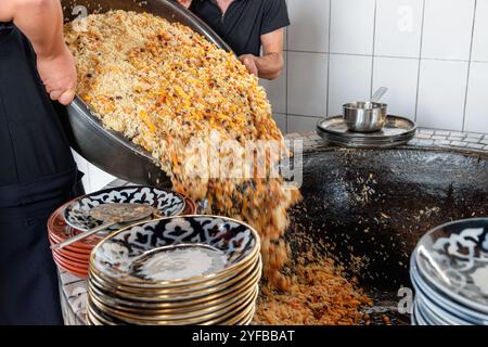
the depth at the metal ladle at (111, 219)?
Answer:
About 1.61 m.
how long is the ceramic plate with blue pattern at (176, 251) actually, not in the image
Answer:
About 0.30 m.
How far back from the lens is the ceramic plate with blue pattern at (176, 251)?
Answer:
About 1.44 m.
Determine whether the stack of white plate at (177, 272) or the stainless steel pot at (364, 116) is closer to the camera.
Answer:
The stack of white plate.
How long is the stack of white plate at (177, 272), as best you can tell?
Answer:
About 0.29 m.
